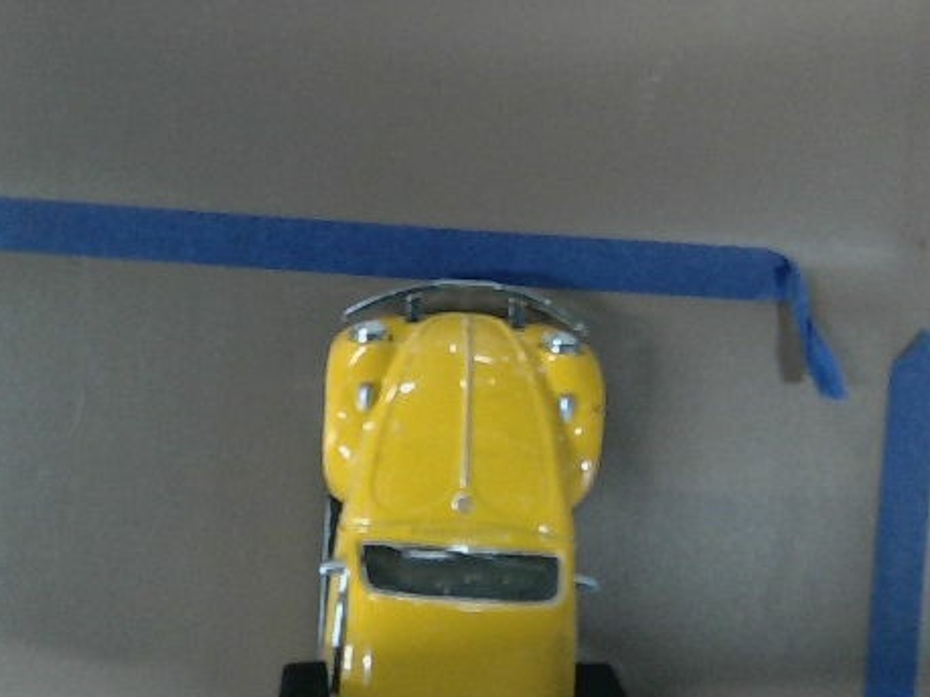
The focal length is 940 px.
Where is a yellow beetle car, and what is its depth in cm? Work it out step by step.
Pixel: (462, 383)
Endpoints: (321, 568), (574, 572)
Span in pixels = sqrt((574 - 321)^2 + (572 - 568)^2) = 253 px
True span: about 4.0 cm
Depth = focal length * true span / span in pixels = 940 * 4.0 / 253 = 14.9 cm
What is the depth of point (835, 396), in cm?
18.2
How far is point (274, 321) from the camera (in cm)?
18.2
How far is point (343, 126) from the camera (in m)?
0.180
